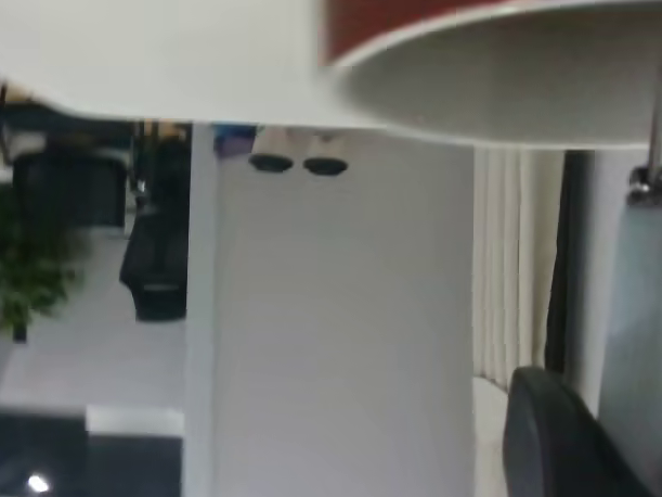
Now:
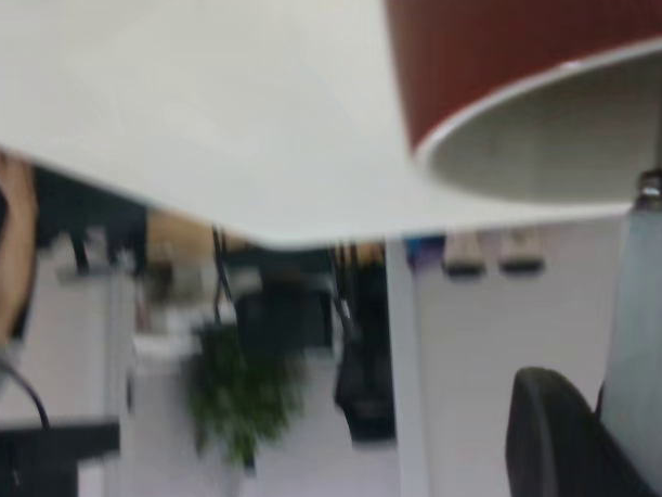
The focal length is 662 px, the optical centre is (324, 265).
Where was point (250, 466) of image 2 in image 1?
[21, 335]
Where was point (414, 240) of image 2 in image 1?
[223, 126]
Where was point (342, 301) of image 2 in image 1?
[139, 177]
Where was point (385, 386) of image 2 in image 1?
[176, 267]
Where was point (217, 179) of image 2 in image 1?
[13, 27]
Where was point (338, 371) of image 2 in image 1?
[126, 246]
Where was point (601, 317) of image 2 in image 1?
[389, 222]
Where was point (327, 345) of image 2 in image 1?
[118, 219]
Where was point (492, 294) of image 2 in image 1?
[295, 189]
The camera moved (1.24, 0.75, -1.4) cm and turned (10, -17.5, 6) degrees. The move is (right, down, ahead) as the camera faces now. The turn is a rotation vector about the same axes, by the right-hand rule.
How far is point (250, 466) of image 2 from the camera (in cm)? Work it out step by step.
In image 1: (21, 335)
Lens distortion: small
Without the rotation = (21, 335) rotated by (-10, 17.5, -6) degrees = (249, 465)
Disparity in x = 249 - 250 = -1 px, too small to triangulate
Depth by eye ≈ 412.3 cm
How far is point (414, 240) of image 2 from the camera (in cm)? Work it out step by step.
In image 1: (223, 126)
Lens distortion: small
Without the rotation = (223, 126) rotated by (-10, 17.5, -6) degrees = (419, 245)
Disparity in x = 419 - 414 = 5 px, too small to triangulate
Depth by eye ≈ 151.2 cm
